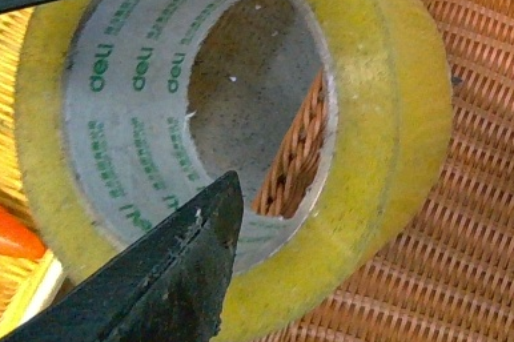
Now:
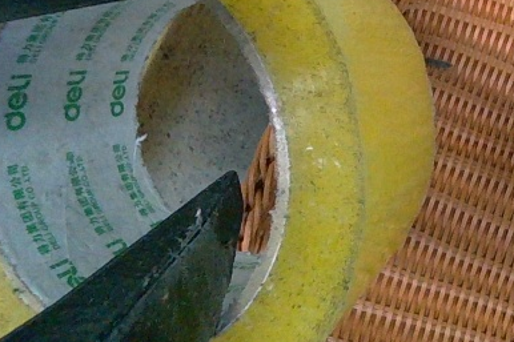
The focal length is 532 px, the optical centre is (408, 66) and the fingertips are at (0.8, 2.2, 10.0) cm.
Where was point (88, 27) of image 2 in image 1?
[161, 9]
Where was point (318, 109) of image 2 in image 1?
[364, 65]
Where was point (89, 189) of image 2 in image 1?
[149, 151]
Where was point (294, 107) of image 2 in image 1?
[344, 63]
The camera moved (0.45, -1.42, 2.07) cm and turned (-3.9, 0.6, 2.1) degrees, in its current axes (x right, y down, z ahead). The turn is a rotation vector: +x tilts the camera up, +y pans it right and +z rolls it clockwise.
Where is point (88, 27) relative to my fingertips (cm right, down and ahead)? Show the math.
In image 1: (161, 9)
Lens distortion: small
Corrected for the turn = (161, 9) rotated by (3.9, -0.6, -2.1) degrees = (149, -19)
Parallax in x = 149 − 88 = 61 px
Pixels from centre = 149 − 408 = -259 px
Depth = (focal length × move right − pixels from centre × move ahead) / parallax = (532 × 0.45 − (-259) × 2.07) / 61 = (239.4 − (-536.13)) / 61 = 775.53 / 61 = 12.7 cm
Right of the camera = (x − centre x) × depth / focal length = (88 − 408) × 12.7 / 532 = -7.6 cm
Down from the camera = (y − centre y) × depth / focal length = (27 − 66) × 12.7 / 532 = -0.9 cm
Offset = (right, down, depth) − fingertips = (-7.6, -0.9, 12.7) − (0.8, 2.2, 10.0) = (-8.4, -3.1, 2.7) cm
Between the fingers? no
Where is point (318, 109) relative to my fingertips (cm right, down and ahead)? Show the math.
In image 1: (364, 65)
Lens distortion: small
Corrected for the turn = (364, 65) rotated by (3.9, -0.6, -2.1) degrees = (358, 30)
Parallax in y = 30 − 109 = -79 px
Pixels from centre = 30 − 66 = -36 px
Depth = (focal length × move down − pixels from centre × move ahead) / parallax = (532 × (-1.42) − (-36) × 2.07) / (-79) = (-755.44 − (-74.52)) / (-79) = -680.92 / (-79) = 8.6 cm
Right of the camera = (x − centre x) × depth / focal length = (318 − 408) × 8.6 / 532 = -1.5 cm
Down from the camera = (y − centre y) × depth / focal length = (109 − 66) × 8.6 / 532 = 0.7 cm
Offset = (right, down, depth) − fingertips = (-1.5, 0.7, 8.6) − (0.8, 2.2, 10.0) = (-2.3, -1.5, -1.4) cm
Between the fingers? no
